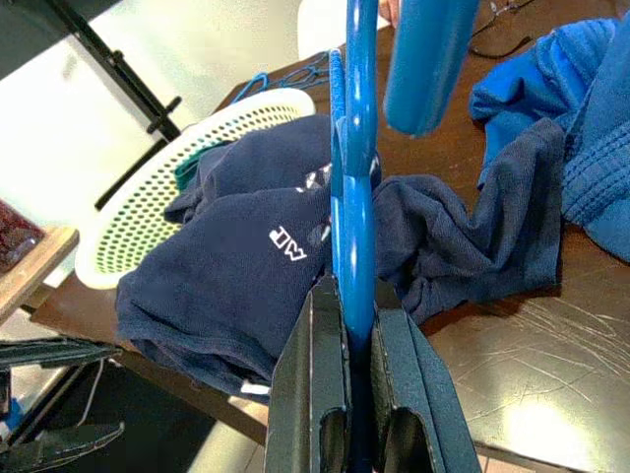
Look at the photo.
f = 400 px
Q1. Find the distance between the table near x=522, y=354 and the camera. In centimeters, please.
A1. From where the picture was taken, the table near x=522, y=354 is about 19.6 centimeters away.

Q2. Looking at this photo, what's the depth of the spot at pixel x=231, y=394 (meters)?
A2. From where the picture was taken, the spot at pixel x=231, y=394 is about 0.282 meters away.

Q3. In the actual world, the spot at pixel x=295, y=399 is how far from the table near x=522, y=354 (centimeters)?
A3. The distance of the spot at pixel x=295, y=399 from the table near x=522, y=354 is about 17.0 centimeters.

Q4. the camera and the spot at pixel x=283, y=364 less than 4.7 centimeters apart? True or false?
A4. False

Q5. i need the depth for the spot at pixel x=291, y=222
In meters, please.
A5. Along the camera's viewing axis, the spot at pixel x=291, y=222 is 0.241 meters out.

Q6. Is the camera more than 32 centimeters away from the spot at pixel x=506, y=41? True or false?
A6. True

